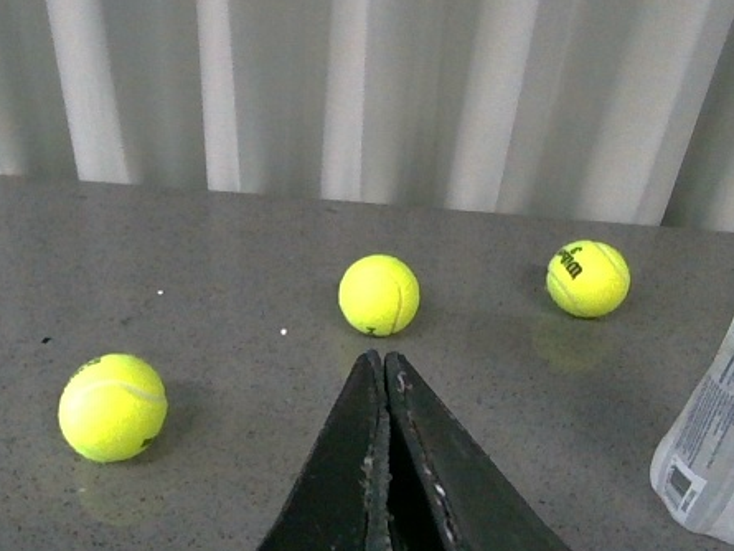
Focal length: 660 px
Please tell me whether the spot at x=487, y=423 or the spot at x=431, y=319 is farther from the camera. the spot at x=431, y=319
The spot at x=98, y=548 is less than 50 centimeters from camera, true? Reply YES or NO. YES
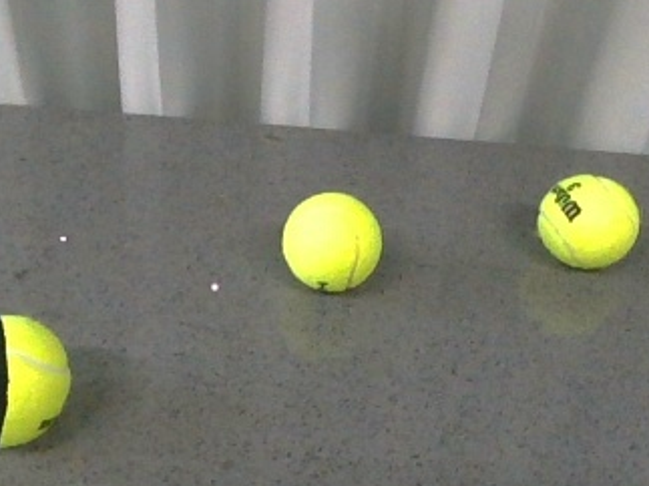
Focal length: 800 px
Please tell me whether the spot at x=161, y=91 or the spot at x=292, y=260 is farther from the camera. the spot at x=161, y=91
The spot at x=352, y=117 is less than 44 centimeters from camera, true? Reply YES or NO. NO
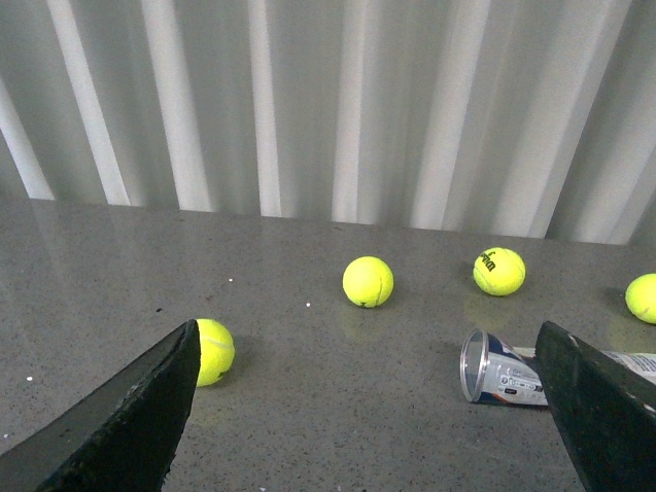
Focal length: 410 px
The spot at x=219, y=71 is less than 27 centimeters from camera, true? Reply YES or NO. NO
